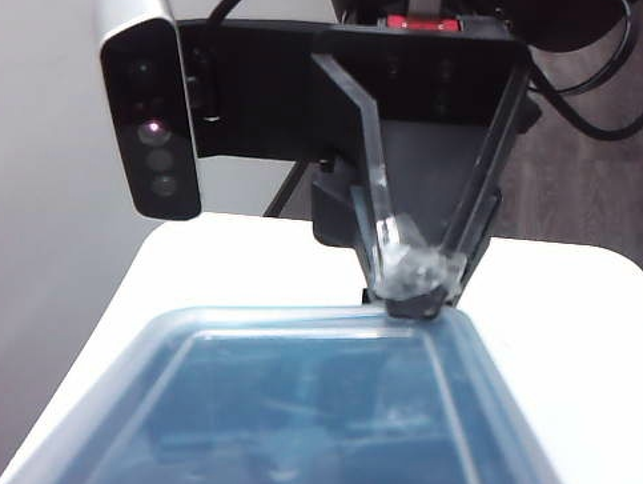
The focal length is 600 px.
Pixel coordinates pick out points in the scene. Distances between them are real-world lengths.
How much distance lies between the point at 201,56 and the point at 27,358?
0.82m

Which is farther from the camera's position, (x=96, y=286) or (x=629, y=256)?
(x=629, y=256)

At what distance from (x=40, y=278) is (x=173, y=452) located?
33.29 inches

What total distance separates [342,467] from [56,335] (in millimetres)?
913

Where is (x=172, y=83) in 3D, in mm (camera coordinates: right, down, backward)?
(-48, -51, -198)

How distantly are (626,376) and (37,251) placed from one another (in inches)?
30.38

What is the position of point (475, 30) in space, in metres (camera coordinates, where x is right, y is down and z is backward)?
(0.044, -0.060, -0.167)

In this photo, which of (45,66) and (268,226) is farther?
(45,66)

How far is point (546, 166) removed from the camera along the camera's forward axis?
7.087 ft

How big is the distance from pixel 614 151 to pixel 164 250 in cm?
203.8

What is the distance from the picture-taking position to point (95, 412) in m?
0.14

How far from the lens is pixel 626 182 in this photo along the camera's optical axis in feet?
6.71

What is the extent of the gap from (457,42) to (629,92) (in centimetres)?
266.6

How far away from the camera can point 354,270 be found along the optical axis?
0.56 metres

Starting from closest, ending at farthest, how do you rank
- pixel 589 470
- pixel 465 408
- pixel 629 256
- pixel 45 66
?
pixel 465 408 < pixel 589 470 < pixel 45 66 < pixel 629 256

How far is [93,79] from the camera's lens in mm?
948

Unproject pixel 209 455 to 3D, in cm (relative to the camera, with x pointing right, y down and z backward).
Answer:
(-2.5, 4.8, -14.1)

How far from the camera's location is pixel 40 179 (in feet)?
2.85

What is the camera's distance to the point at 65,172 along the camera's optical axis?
91.7cm

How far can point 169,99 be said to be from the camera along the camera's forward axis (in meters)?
0.20

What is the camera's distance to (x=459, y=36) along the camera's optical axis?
16.3cm

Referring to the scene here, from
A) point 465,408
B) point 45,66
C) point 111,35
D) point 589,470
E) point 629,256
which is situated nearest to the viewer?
point 465,408

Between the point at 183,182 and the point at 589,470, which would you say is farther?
the point at 589,470
